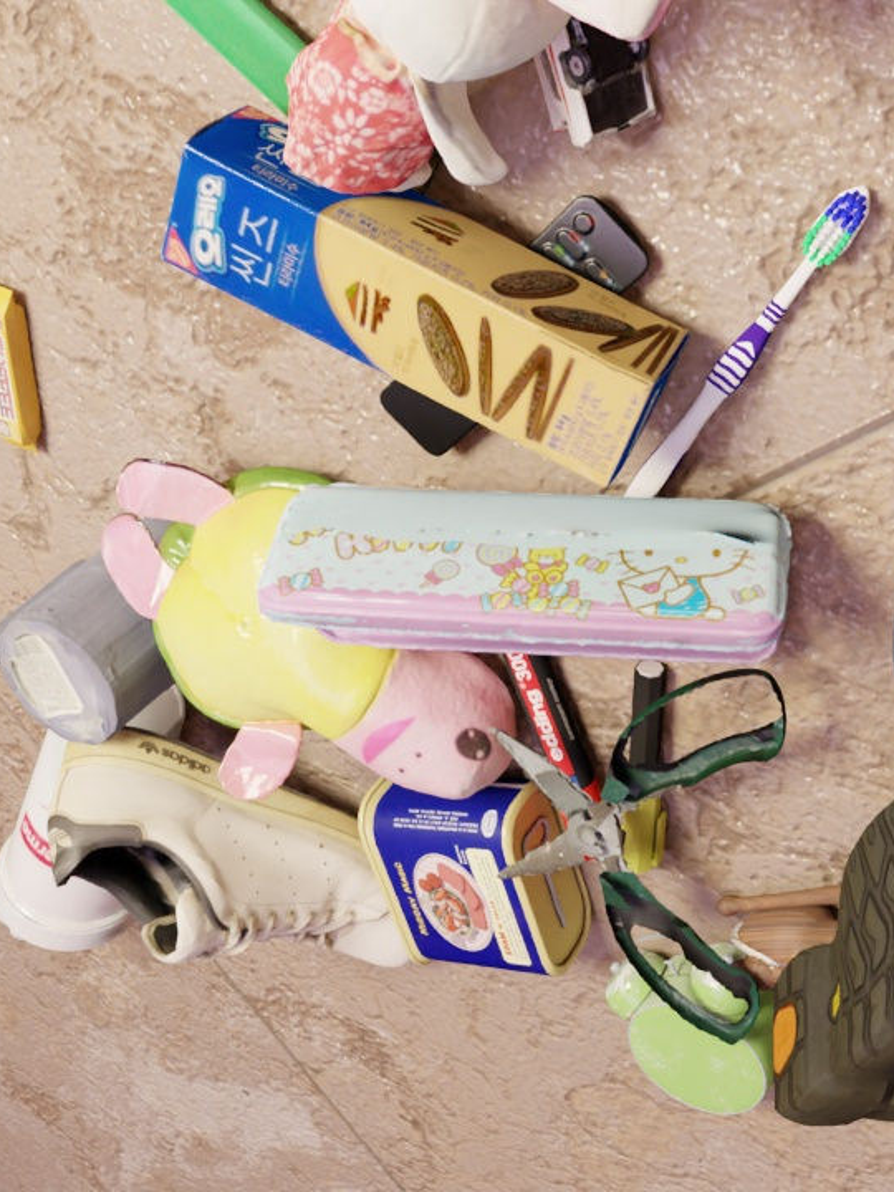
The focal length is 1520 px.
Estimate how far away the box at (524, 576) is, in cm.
63.2
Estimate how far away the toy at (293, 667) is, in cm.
75.6
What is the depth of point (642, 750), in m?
0.74
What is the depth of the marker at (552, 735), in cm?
75.9
